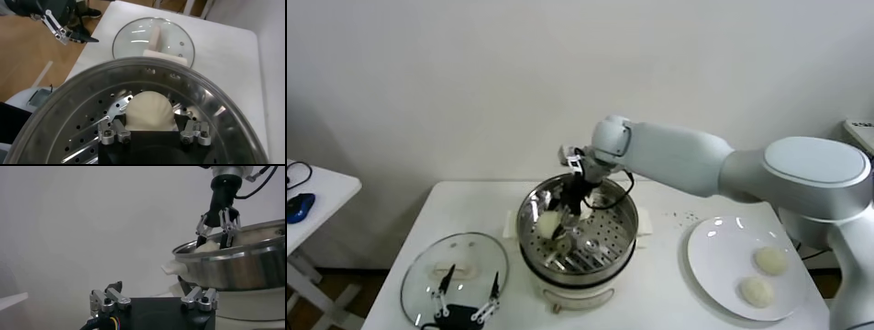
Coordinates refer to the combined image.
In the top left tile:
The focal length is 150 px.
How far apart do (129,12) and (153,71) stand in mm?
434

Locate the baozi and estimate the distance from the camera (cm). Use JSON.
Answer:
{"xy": [149, 111], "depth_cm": 22.6}

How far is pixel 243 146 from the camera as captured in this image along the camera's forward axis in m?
0.183

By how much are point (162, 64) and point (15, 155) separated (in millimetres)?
217

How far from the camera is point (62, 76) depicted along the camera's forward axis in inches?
50.92

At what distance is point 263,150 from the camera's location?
172mm

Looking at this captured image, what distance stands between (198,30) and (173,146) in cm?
52.3

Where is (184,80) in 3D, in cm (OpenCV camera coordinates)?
(6.5, -0.3, 23.6)

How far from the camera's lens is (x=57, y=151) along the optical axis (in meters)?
0.227

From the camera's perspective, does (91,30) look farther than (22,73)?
Yes

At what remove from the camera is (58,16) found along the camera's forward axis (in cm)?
30.0

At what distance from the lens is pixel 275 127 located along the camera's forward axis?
0.388 meters

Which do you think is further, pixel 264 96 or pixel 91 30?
pixel 91 30

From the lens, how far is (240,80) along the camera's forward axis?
474 mm

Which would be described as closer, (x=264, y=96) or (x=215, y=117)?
(x=215, y=117)

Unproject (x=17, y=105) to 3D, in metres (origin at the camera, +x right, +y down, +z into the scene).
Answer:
(-0.786, 0.144, 0.901)

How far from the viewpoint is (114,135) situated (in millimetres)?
150

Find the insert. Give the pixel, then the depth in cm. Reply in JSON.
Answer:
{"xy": [85, 133], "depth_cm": 24.2}

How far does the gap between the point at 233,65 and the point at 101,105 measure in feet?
1.505
